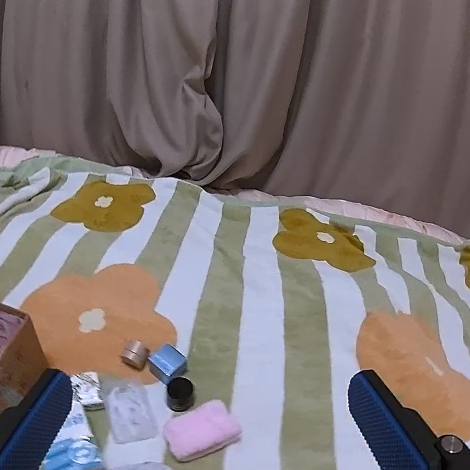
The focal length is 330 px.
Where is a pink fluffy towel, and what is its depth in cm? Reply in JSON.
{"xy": [206, 430], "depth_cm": 34.0}
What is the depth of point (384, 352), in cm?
43.4
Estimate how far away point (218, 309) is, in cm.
52.6
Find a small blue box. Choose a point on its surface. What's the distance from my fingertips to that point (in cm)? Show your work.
Where the fingertips would meet: pixel (210, 371), depth: about 12.9 cm
Small blue box: pixel (168, 363), depth: about 41.6 cm
Ahead = object depth - fingertip depth = 41.6 - 12.9 = 28.7 cm
Right of the fingertips: about -5.2 cm
Down from the fingertips: about 7.0 cm
Straight-line distance = sqrt(ahead^2 + right^2 + down^2) = sqrt(28.7^2 + (-5.2)^2 + 7.0^2) = 30.0 cm
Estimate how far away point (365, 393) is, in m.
0.10
